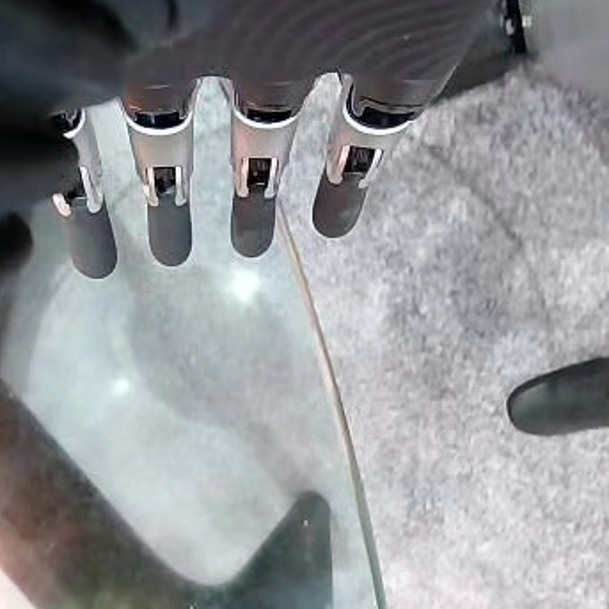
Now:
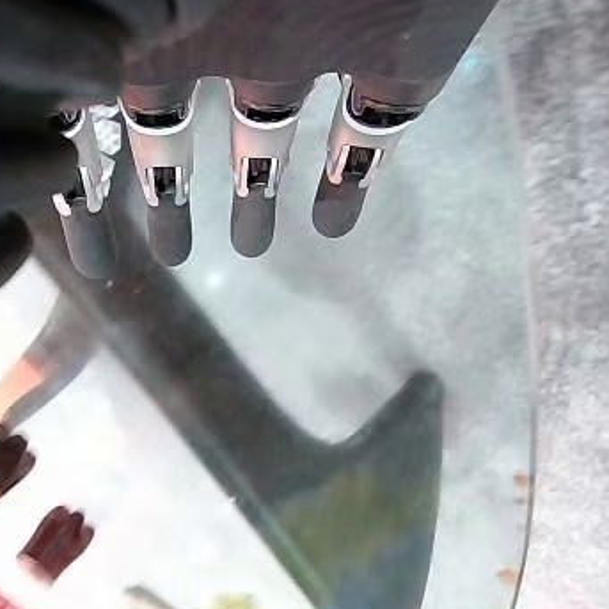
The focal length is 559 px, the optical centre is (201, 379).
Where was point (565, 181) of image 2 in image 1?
[408, 317]
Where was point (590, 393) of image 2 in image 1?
[460, 508]
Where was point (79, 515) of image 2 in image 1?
out of view
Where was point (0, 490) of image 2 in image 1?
out of view
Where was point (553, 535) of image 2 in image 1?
out of view
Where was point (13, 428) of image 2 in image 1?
out of view
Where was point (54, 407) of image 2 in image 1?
out of view
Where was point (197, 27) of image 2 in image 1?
on the gripper
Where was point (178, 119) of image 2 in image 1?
on the gripper
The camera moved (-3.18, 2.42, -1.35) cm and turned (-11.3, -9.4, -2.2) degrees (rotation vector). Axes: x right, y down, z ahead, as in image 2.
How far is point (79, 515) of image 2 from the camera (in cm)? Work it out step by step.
Same point in image 1: out of view, so can't triangulate
Estimated depth ≈ 62.4 cm
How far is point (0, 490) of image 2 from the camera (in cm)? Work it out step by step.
Same point in image 1: out of view, so can't triangulate
Estimated depth ≈ 56.0 cm
